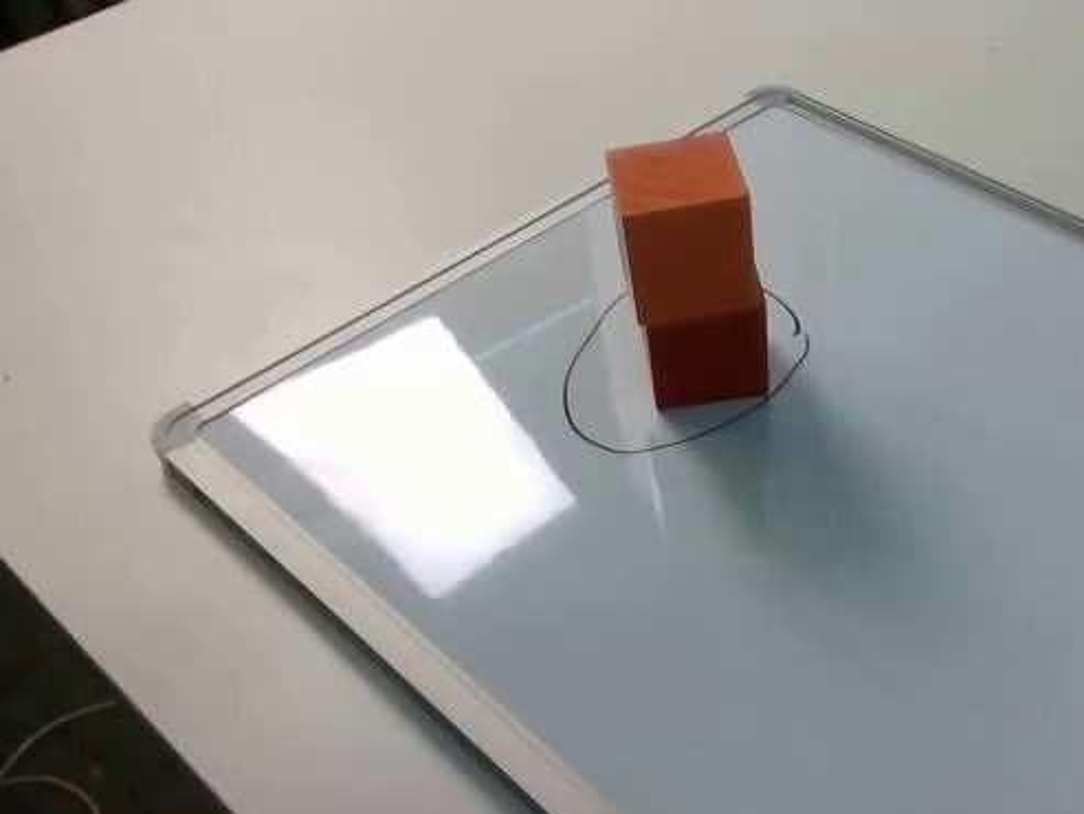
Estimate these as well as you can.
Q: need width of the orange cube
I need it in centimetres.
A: 4.9 cm.
